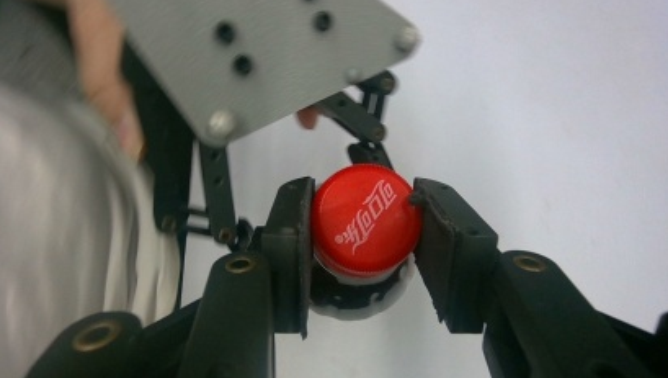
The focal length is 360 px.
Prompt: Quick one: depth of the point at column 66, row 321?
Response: Roughly 25.9 centimetres.

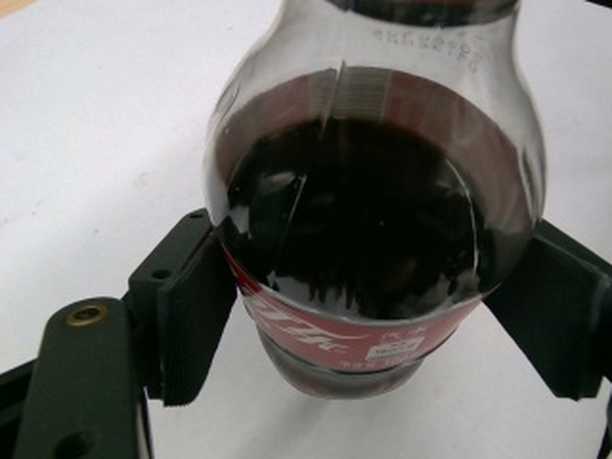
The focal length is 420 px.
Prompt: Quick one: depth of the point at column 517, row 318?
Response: Roughly 9.2 centimetres.

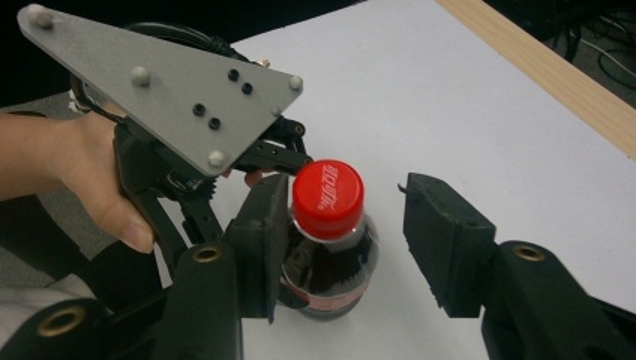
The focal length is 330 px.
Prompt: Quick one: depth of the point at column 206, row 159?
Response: Roughly 12.0 centimetres.

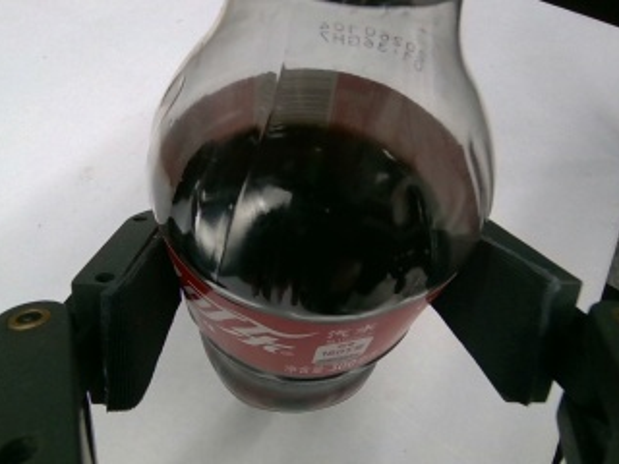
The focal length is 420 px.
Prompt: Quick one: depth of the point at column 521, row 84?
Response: Roughly 31.8 centimetres.

